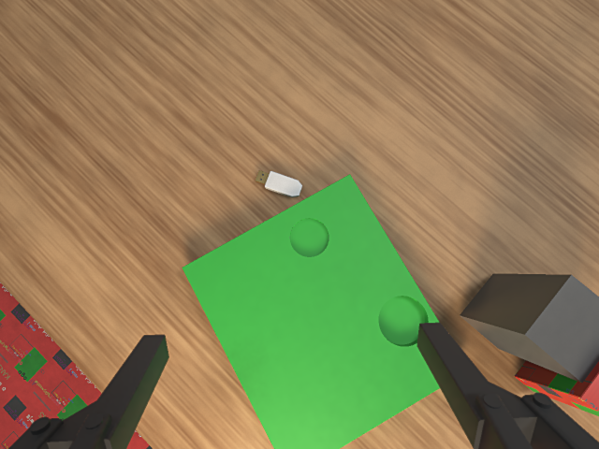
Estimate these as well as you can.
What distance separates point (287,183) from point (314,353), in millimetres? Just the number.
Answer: 167
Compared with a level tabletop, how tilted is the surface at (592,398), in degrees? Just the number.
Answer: 15
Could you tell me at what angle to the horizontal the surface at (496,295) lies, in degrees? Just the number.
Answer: 90
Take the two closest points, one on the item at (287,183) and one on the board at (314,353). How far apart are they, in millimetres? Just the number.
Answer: 9
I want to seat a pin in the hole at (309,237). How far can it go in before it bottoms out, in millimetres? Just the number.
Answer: 4
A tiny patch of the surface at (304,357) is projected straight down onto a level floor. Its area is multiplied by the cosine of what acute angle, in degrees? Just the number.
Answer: 0
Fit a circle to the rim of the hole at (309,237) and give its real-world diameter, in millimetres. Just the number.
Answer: 38
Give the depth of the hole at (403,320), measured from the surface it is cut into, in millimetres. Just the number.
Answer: 9
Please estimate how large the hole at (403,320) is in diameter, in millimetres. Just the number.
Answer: 47
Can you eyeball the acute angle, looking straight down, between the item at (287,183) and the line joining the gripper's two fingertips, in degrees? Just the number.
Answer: 22
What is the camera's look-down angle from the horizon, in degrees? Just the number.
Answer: 82
